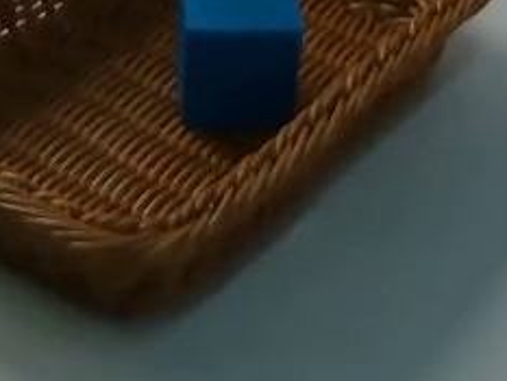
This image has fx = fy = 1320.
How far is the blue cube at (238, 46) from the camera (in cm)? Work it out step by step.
Physical size: about 5.1 cm
Endpoints: (179, 46), (301, 46)
Size in the image = 301 - 179 = 122 px
Depth = focal length * physical size / size in the image = 1320 * 5.1 / 122 = 55.2 cm
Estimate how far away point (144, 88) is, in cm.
60.7
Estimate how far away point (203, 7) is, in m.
0.558
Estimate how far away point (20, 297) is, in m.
0.530
